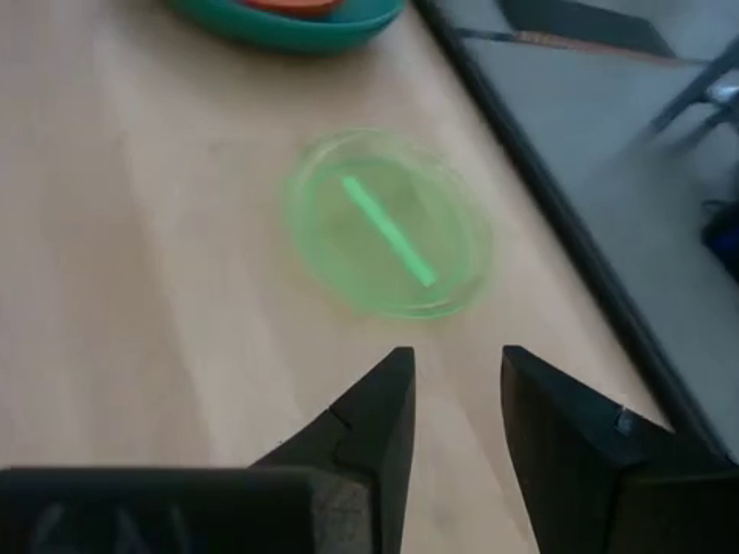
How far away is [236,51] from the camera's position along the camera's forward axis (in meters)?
0.39

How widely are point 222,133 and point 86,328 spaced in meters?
0.16

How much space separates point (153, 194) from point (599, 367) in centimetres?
32.2

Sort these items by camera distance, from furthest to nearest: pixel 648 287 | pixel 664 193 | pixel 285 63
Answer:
pixel 664 193
pixel 648 287
pixel 285 63

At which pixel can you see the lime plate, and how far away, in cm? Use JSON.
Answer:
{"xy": [387, 248], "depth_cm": 34.2}

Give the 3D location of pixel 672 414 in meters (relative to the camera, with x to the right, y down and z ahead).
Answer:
(0.223, 0.102, 0.348)

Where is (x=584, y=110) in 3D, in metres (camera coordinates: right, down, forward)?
(1.025, -0.797, 2.301)

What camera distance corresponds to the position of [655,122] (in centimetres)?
250.1

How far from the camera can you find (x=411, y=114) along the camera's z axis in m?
0.43

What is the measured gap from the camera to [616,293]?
38.0 cm

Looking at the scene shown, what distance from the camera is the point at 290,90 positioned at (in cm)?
38.9

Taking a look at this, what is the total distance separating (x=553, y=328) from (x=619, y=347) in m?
0.06

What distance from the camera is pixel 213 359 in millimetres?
265

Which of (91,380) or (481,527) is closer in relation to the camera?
(91,380)

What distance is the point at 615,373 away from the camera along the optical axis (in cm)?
35.5

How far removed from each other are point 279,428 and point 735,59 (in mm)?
2702

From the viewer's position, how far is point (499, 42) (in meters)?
2.34

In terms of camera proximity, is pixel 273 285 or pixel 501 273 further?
pixel 501 273
